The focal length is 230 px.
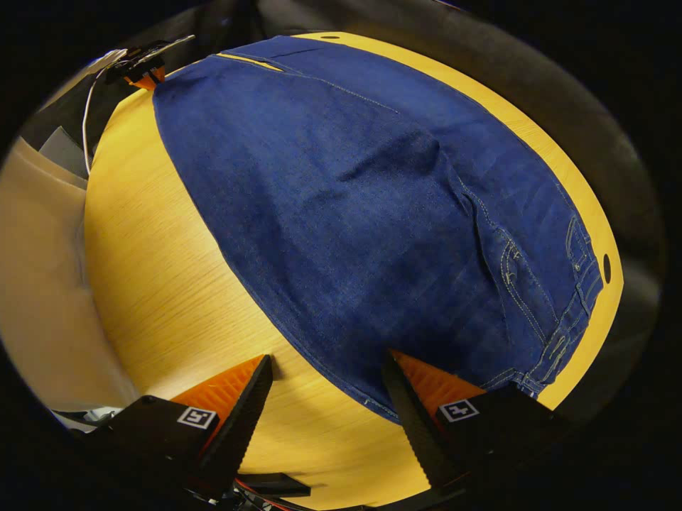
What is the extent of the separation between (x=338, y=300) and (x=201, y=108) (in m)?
0.256

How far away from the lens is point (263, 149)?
0.496 feet

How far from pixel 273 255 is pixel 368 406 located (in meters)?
0.133

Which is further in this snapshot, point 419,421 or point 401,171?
point 401,171

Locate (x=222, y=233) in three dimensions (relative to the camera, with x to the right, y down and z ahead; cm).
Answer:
(-8.0, -1.7, 13.8)

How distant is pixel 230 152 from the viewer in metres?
0.150

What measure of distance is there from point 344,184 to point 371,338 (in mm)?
114

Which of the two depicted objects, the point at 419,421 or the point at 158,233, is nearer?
the point at 419,421

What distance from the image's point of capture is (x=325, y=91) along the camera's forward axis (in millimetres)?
167

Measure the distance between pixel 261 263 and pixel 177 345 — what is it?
0.101 meters

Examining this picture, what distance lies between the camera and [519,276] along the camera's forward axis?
0.134m

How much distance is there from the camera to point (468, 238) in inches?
5.66

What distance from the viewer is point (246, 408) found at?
0.249ft

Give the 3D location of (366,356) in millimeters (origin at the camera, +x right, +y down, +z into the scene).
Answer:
(17, 71, 128)

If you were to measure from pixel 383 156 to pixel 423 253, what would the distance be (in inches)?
3.23

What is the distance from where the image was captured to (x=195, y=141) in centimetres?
15.1

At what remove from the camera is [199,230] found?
0.140m

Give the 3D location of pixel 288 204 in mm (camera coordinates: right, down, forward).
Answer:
(-34, -38, 144)

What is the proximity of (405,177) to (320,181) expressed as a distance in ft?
0.197

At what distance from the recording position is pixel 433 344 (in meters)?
0.130

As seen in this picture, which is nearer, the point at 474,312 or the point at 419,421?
the point at 419,421
